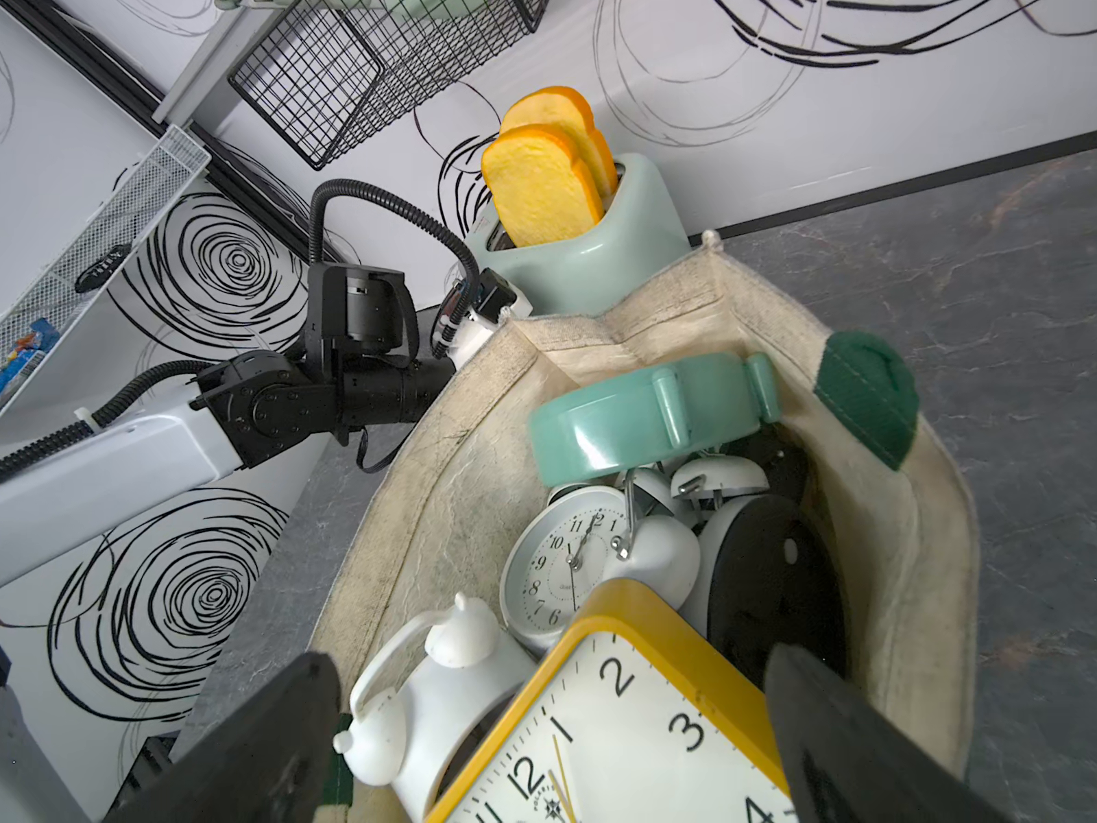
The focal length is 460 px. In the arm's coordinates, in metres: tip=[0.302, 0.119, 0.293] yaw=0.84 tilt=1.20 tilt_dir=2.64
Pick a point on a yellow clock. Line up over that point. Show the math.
Yellow clock: at (642, 718)
Spot straight below the gripper: (684, 722)
Error right in the picture ≈ -0.014 m
Error up in the picture ≈ 0.001 m
Picture right, in the arm's axes = (cos(yaw), sin(yaw)) = (cos(0.84), sin(0.84)) = (0.667, 0.745)
Picture up, in the arm's axes = (-sin(yaw), cos(yaw)) = (-0.745, 0.667)
Move = error right · picture right + error up · picture up = -0.014 · (0.667, 0.745) + 0.001 · (-0.745, 0.667) = (-0.010, -0.010) m
New position = tip + move = (0.302, 0.119) + (-0.010, -0.010) = (0.292, 0.109) m
Length of the move = √((-0.010)² + (-0.010)²) = 0.014 m
Lined up before the move (within 0.02 m)? 0.014 < 0.02, so yes
